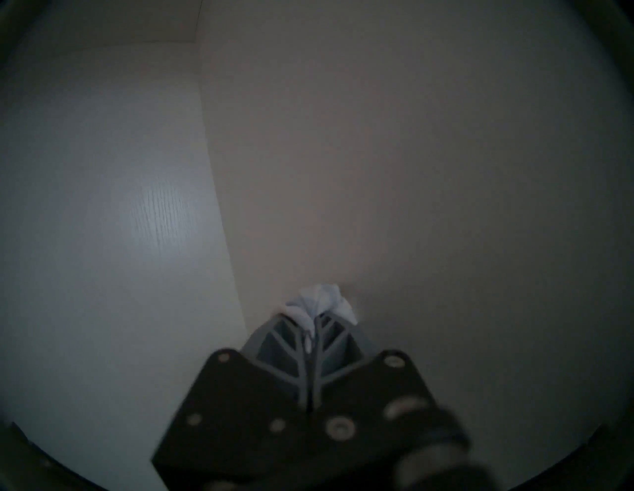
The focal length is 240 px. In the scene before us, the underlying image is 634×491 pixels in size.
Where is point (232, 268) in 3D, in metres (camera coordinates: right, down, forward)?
(-0.127, 0.040, 0.371)

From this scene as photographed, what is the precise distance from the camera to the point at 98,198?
11.54 inches

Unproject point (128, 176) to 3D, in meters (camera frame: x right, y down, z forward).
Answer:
(-0.268, -0.096, 0.315)

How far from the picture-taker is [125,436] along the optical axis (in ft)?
0.858

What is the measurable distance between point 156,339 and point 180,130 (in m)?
0.319

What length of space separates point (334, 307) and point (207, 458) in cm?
9.7

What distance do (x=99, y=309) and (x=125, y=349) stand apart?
64mm

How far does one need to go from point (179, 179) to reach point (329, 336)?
1.152 ft

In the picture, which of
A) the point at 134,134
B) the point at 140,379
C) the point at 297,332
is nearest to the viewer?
the point at 297,332

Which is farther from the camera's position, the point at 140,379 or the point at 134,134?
the point at 134,134

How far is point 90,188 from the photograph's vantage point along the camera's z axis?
288 mm

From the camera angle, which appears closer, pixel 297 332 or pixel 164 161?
pixel 297 332

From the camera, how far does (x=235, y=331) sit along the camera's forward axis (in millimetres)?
361

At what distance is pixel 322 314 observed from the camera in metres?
0.122

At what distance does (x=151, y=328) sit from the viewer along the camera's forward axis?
1.008ft

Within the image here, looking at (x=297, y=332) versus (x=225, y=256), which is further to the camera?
(x=225, y=256)

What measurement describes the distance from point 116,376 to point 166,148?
0.339 meters

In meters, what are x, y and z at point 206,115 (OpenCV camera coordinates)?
(-0.165, -0.197, 0.349)

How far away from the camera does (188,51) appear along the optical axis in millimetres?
374

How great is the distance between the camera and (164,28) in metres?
0.323

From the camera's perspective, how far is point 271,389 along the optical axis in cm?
6.3

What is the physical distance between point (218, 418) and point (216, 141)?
345 millimetres

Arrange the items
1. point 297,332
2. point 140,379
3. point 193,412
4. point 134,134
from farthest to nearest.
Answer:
1. point 134,134
2. point 140,379
3. point 297,332
4. point 193,412
